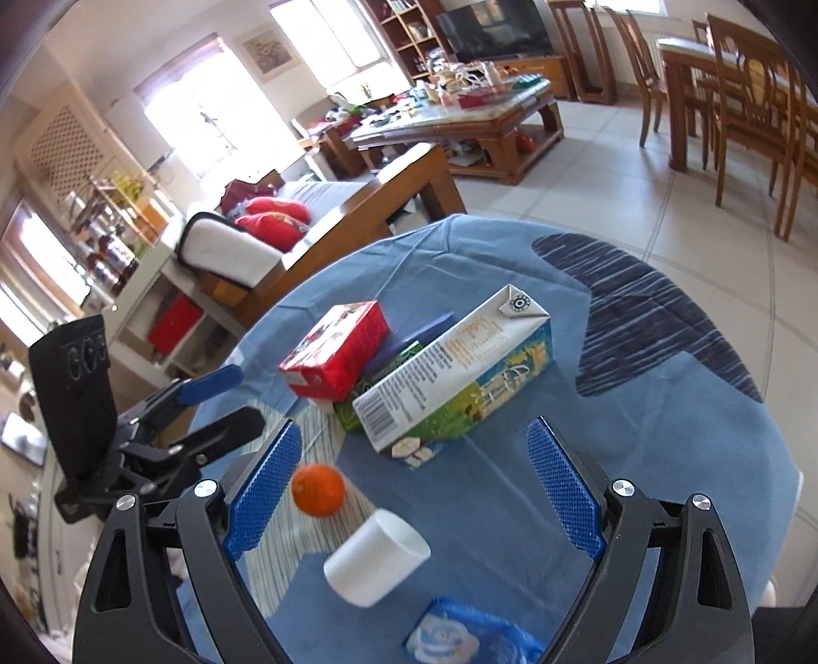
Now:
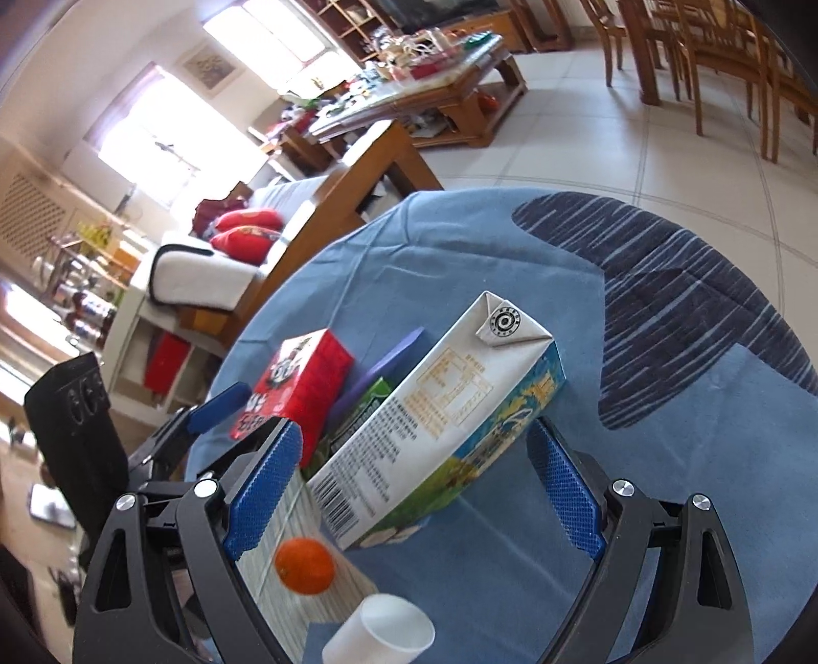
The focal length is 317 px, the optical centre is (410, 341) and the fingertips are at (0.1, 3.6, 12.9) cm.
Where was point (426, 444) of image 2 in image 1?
[458, 371]
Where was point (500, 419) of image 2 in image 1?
[509, 363]
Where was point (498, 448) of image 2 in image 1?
[502, 394]
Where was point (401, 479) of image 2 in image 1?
[436, 394]
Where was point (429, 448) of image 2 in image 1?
[460, 374]
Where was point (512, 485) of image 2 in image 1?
[507, 430]
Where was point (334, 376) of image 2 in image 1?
[375, 338]
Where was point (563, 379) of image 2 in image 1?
[552, 358]
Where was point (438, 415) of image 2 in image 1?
[468, 355]
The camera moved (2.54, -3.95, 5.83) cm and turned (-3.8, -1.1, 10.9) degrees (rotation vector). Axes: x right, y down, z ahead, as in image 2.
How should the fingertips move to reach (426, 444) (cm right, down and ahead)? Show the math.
Same point in image 1: (458, 371)
Lens distortion: small
Without the rotation = (458, 371) rotated by (3.8, 1.1, -10.9) degrees = (467, 340)
Shift in y = 340 - 444 = -104 px
Pixels from centre = 340 - 341 = -1 px
Depth = (focal length × move down - pixels from centre × move ahead) / shift = (317 × (-3.95) - (-1) × 5.83) / (-104) = (-1252.15 - (-5.83)) / (-104) = -1246.32 / (-104) = 12.0 cm
Right of the camera = (x - centre x) × depth / focal length = (426 - 410) × 12.0 / 317 = 0.6 cm
Down from the camera = (y - centre y) × depth / focal length = (444 - 341) × 12.0 / 317 = 3.9 cm
From the fingertips = (right, down, depth) - fingertips = (0.6, 3.9, 12.0) - (0.1, 3.6, 12.9) = (0.5, 0.3, -0.9) cm
Between the fingers? yes
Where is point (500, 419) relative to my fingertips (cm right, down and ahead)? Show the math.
Same point in image 1: (509, 363)
Lens distortion: small
Without the rotation = (509, 363) rotated by (3.8, 1.1, -10.9) degrees = (516, 322)
Shift in y = 322 - 419 = -97 px
Pixels from centre = 322 - 341 = -19 px
Depth = (focal length × move down - pixels from centre × move ahead) / shift = (317 × (-3.95) - (-19) × 5.83) / (-97) = (-1252.15 - (-110.77)) / (-97) = -1141.38 / (-97) = 11.8 cm
Right of the camera ≈ 3.5 cm
Down from the camera ≈ 3.0 cm
From the fingertips = (right, down, depth) - fingertips = (3.5, 3.0, 11.8) - (0.1, 3.6, 12.9) = (3.4, -0.6, -1.1) cm
Between the fingers? maybe
